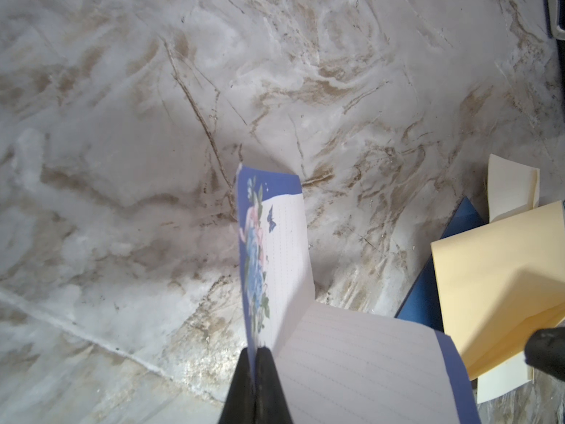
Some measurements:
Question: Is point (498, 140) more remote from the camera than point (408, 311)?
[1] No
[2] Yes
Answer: 2

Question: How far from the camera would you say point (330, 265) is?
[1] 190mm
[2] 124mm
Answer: 1

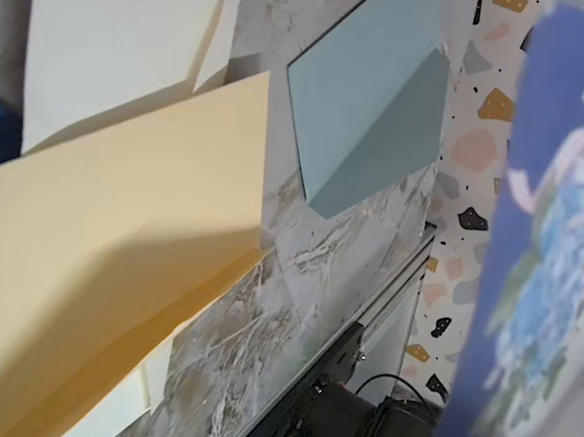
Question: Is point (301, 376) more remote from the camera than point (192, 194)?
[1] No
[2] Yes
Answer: 2

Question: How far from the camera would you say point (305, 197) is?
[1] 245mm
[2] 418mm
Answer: 2

